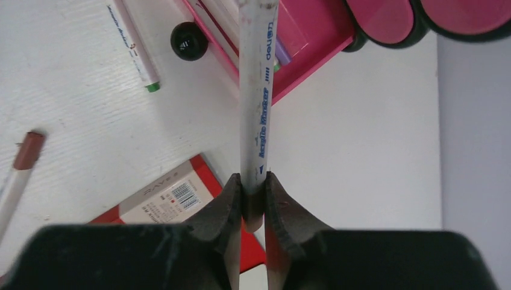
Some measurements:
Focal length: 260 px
What's the physical length of the brown-red cap? About 3.3 centimeters
how far away is the marker at pixel column 144, row 66 from the camera in this shot About 22.0 centimeters
How far off is the brown-red cap from whoever took this picture? About 21.1 centimeters
